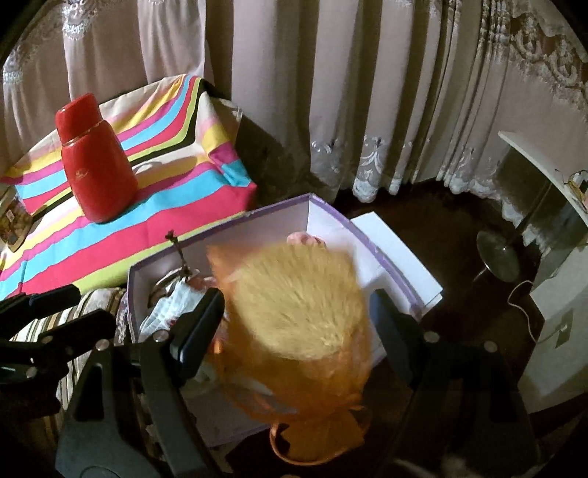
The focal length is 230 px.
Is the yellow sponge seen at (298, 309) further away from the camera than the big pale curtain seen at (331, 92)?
no
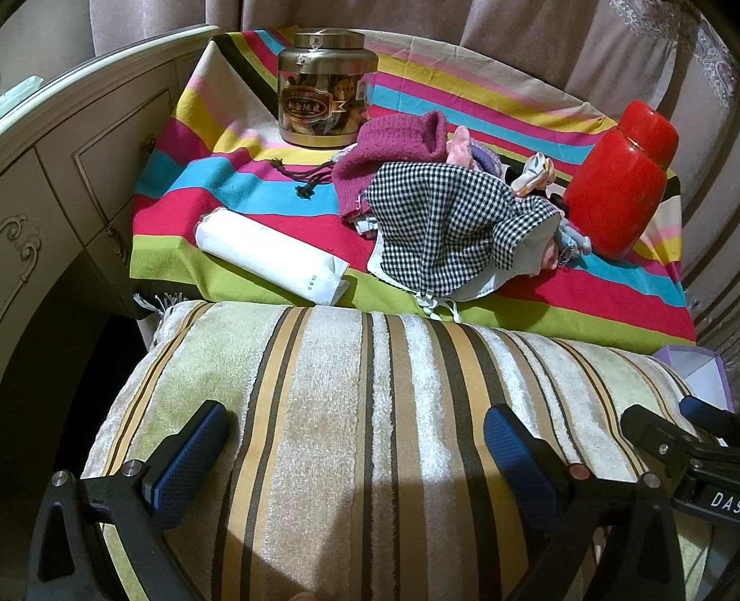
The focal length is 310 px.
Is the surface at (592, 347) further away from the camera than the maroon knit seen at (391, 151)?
no
